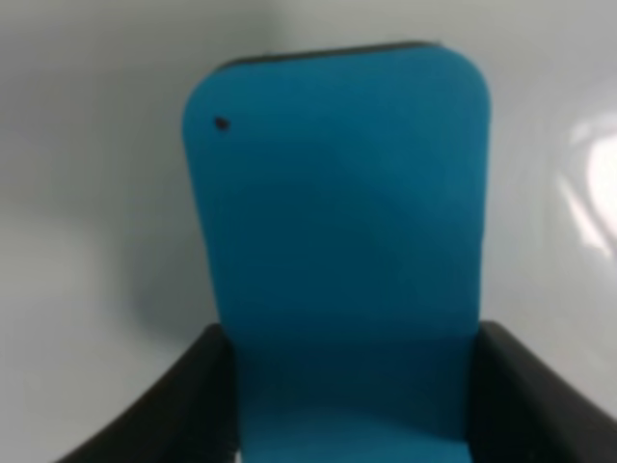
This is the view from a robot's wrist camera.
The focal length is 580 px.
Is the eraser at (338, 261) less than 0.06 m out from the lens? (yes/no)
No
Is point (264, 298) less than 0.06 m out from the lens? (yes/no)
No
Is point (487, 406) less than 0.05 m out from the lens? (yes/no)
No
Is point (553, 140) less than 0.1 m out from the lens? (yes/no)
No
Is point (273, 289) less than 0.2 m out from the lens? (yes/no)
Yes
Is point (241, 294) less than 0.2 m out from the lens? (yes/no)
Yes
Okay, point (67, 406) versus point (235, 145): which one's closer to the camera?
Point (235, 145)
